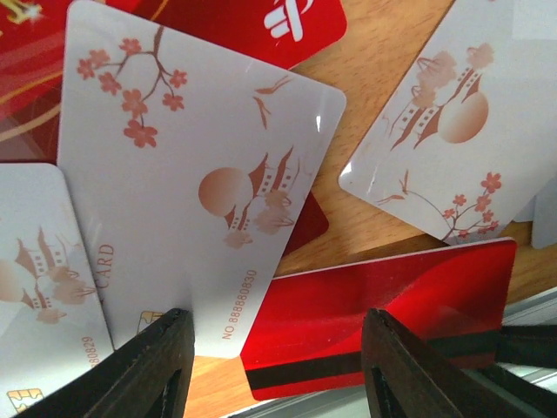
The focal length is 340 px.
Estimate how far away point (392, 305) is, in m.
0.105
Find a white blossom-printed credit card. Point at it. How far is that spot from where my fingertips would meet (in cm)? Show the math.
Where the fingertips would meet: at (278, 327), depth: about 9.5 cm
White blossom-printed credit card: at (194, 143), depth: about 7.4 cm
Forward = object depth - fingertip depth = 7.4 - 9.5 = -2.1 cm
Right of the fingertips: about -1.8 cm
Down from the fingertips: about -4.7 cm
Straight-line distance = sqrt(forward^2 + right^2 + down^2) = sqrt((-2.1)^2 + (-1.8)^2 + (-4.7)^2) = 5.5 cm
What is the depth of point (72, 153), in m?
0.070
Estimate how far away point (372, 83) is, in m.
0.075
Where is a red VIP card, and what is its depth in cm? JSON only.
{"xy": [446, 293], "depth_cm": 10.5}
